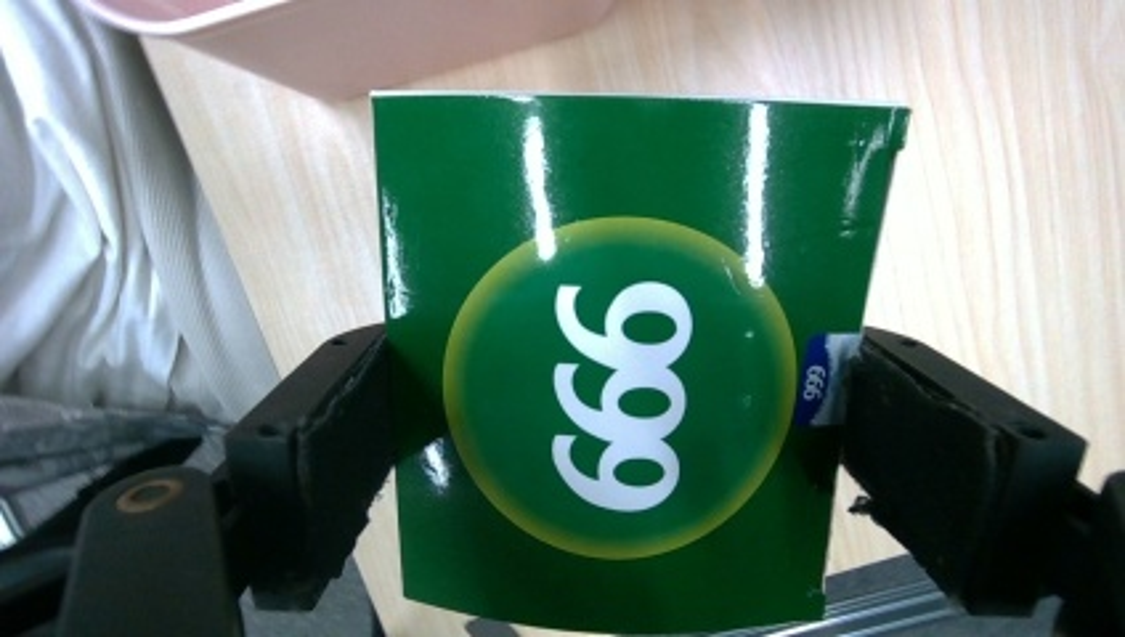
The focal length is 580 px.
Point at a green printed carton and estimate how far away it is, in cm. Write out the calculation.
Location: (630, 237)
Edge pixels: (393, 360), (836, 366)
Apparent size = sqrt((836 - 393)^2 + (366 - 360)^2) = 443 px
True size: about 6.7 cm
Depth = focal length * true size / apparent size = 580 * 6.7 / 443 = 8.8 cm
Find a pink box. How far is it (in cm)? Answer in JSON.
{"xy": [332, 46], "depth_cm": 17.9}
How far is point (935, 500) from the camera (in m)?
0.072
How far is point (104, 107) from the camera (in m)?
0.294
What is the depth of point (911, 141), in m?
0.273
